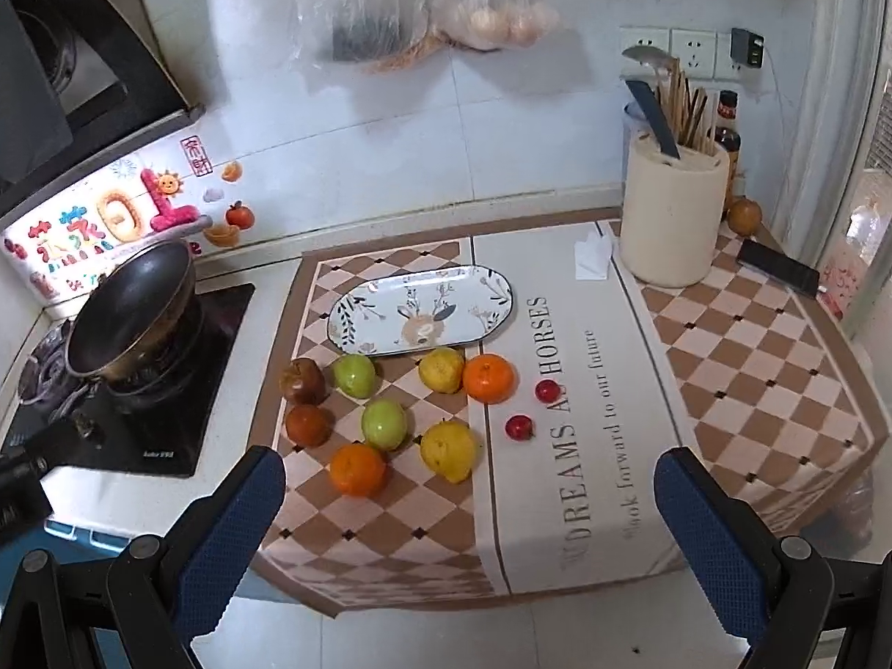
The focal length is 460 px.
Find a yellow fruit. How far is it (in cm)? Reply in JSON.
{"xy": [448, 443], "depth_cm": 47.9}
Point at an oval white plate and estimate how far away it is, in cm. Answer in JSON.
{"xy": [461, 304], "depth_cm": 68.6}
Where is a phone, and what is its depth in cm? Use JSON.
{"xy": [794, 274], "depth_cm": 62.1}
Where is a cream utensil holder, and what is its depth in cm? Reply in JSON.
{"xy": [673, 207], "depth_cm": 55.9}
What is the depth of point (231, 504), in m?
0.086
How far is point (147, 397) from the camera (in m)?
0.625
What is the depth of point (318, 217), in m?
0.806
